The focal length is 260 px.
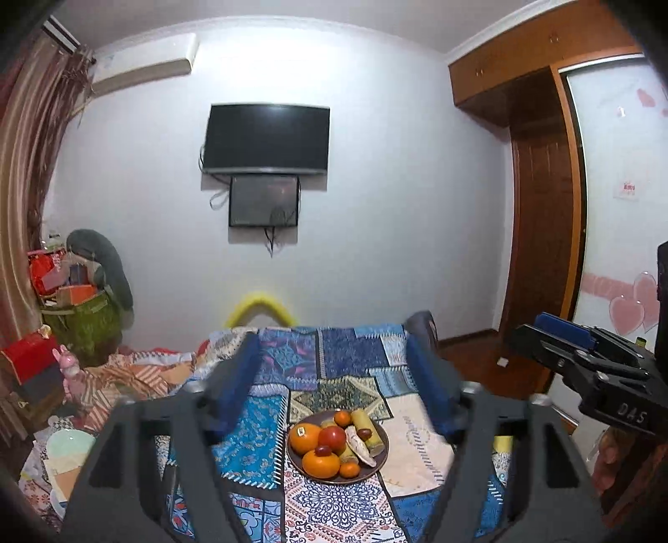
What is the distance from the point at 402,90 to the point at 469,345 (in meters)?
2.137

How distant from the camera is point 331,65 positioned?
132.7 centimetres

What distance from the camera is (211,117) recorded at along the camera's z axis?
1.162 m

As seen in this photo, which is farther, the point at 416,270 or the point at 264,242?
the point at 416,270

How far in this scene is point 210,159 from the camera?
1.213 metres

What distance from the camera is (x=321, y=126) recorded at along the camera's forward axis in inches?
52.91

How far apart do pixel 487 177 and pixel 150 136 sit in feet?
8.214

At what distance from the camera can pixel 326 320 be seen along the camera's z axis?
5.364 feet

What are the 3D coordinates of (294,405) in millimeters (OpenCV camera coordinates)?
(-93, 318, 536)

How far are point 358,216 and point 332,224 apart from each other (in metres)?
0.172

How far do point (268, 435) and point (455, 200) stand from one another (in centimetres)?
187.7

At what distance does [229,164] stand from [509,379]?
7.593 feet

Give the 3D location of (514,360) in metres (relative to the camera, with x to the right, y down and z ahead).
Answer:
(1.488, 0.760, 1.657)

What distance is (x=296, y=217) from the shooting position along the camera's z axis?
1.395 m

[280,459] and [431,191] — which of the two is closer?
[280,459]

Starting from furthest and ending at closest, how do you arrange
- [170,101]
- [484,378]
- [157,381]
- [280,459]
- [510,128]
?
[510,128]
[484,378]
[170,101]
[157,381]
[280,459]

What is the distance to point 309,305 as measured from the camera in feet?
5.201

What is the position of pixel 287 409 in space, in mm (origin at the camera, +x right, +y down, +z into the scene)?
(-107, 318, 512)

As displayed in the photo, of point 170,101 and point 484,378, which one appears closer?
point 170,101

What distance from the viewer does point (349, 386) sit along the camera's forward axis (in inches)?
24.64

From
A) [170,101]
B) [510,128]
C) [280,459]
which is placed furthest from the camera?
[510,128]

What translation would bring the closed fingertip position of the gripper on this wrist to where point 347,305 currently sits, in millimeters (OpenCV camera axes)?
(85, 203, 1523)

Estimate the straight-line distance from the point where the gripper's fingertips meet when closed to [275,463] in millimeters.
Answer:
391

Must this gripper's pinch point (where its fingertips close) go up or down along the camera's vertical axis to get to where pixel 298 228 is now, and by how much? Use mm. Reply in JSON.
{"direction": "up", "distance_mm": 274}

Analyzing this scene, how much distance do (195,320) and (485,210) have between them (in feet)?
7.559

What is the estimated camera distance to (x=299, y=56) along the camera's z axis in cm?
126.1

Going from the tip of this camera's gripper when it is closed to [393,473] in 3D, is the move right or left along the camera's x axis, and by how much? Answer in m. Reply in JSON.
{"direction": "right", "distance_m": 0.103}
